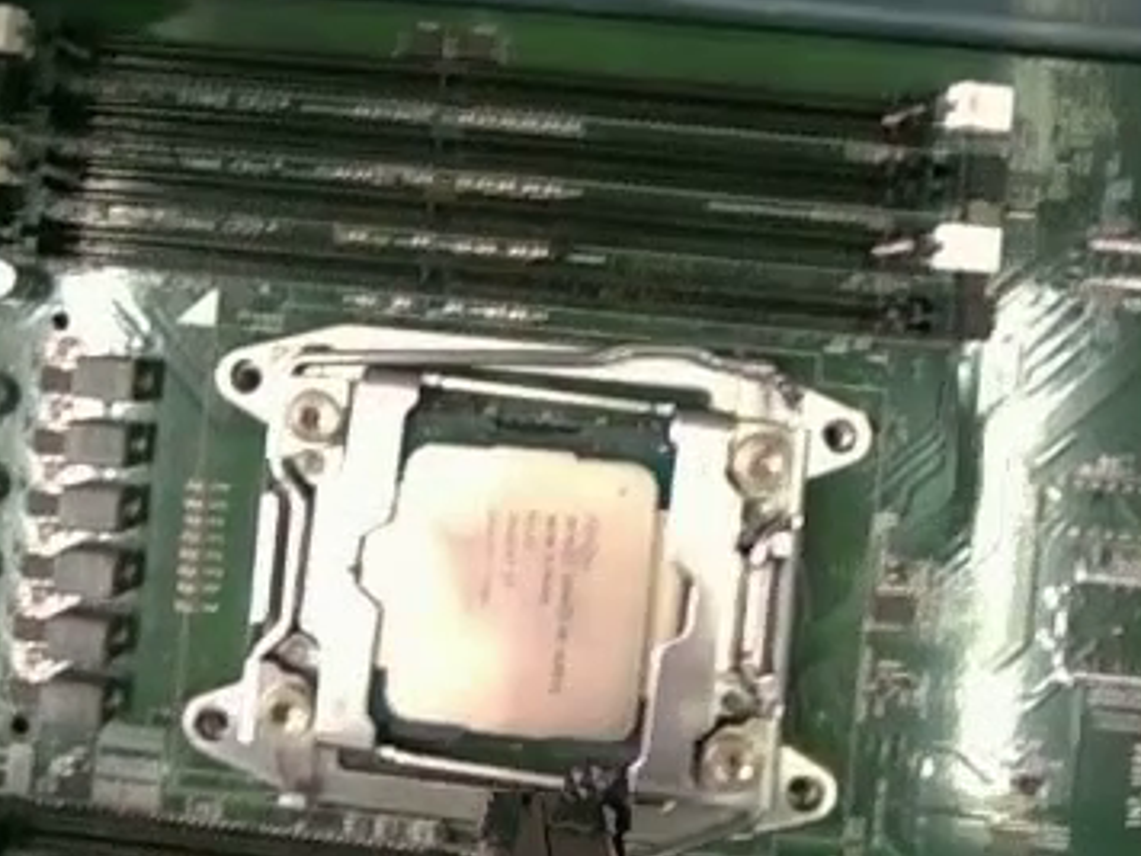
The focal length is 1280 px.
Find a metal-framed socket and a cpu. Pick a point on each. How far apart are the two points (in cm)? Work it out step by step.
Metal-framed socket: pixel (274, 421), depth ≈ 20.2 cm
Cpu: pixel (520, 601), depth ≈ 19.5 cm
Offset across the image ≈ 4.7 cm
Depth offset = 20.2 - 19.5 = 0.7 cm
Total distance = √(offset across the image² + depth offset²) = √(4.7² + 0.7²) = 4.8 cm
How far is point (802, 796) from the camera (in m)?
0.200
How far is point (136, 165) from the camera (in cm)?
20.8
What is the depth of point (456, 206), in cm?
20.3
